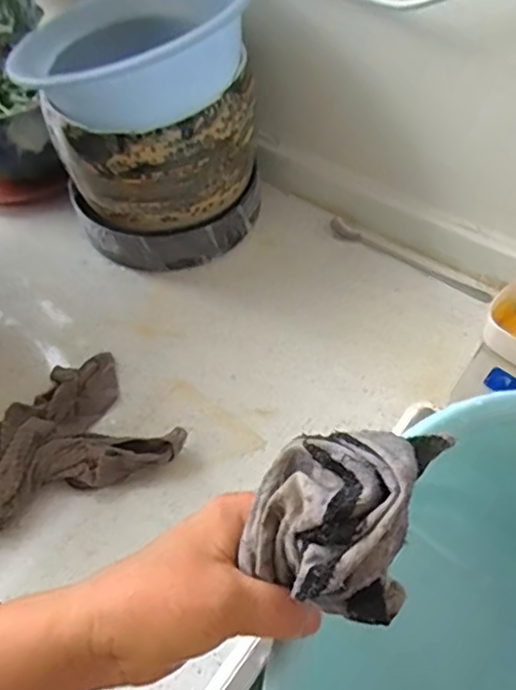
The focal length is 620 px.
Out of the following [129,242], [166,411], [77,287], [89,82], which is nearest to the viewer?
[89,82]

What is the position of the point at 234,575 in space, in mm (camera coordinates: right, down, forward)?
(-10, 99, 271)

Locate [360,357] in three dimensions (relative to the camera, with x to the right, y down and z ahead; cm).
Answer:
(10.2, 1.2, 61.9)

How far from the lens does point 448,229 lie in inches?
26.76

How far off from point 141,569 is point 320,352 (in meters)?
0.379

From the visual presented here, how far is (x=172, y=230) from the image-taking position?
661mm

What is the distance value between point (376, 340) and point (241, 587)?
40.1cm

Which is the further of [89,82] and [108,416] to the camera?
[108,416]

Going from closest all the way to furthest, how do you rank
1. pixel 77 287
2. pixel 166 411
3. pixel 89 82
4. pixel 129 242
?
pixel 89 82, pixel 166 411, pixel 129 242, pixel 77 287

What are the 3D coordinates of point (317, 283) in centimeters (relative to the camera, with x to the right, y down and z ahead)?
(6.6, -6.8, 68.3)

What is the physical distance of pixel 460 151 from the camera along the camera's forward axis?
0.621m

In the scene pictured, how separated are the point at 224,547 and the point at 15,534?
0.324 metres

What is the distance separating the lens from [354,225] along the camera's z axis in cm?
72.4

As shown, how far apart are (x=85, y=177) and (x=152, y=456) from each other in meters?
0.291

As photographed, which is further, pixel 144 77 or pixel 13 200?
pixel 13 200

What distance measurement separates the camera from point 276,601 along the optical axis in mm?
270

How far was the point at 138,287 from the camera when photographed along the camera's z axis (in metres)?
0.705

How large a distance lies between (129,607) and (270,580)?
0.060 meters

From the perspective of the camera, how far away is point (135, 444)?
54.4 centimetres

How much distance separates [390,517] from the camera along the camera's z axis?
0.226 m

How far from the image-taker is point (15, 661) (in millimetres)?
270

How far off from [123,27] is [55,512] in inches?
19.80

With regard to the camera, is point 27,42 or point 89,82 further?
point 27,42
